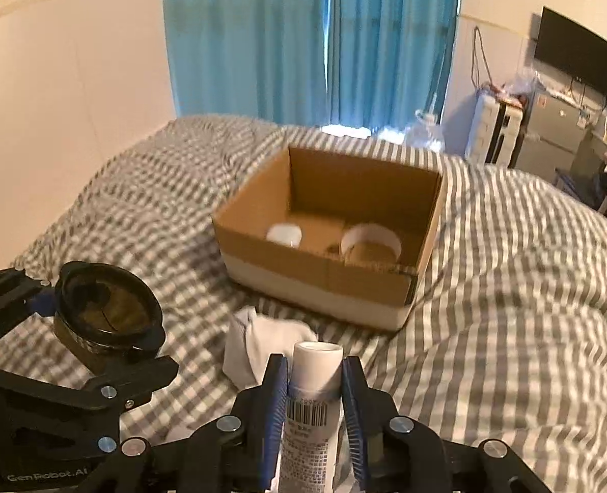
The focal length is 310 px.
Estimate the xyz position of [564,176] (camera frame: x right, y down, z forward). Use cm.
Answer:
(142.9, -44.6, 126.7)

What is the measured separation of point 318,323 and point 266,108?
5.167ft

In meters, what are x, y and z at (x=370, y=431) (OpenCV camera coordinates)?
(0.017, 0.046, 0.068)

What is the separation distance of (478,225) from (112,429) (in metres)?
0.482

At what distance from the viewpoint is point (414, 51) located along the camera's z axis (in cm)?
187.7

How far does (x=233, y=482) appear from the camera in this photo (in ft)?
0.182

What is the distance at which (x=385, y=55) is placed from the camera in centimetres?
197.2

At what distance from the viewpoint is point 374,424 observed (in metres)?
0.070

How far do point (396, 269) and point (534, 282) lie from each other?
0.561ft

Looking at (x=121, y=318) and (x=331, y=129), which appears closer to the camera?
(x=121, y=318)

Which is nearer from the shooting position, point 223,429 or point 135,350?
point 223,429

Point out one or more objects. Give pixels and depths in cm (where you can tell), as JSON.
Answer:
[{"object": "white tape roll", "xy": [370, 244], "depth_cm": 42.4}, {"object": "white tube", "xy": [309, 445], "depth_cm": 9.9}, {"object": "small white lid", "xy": [285, 235]}]

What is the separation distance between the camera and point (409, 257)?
402 mm

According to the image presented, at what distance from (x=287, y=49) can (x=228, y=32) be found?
1.859 ft

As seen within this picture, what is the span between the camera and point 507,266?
1.050 ft

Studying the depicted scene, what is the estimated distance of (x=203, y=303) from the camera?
333 mm

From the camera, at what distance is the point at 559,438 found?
0.408ft

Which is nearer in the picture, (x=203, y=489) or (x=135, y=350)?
(x=203, y=489)
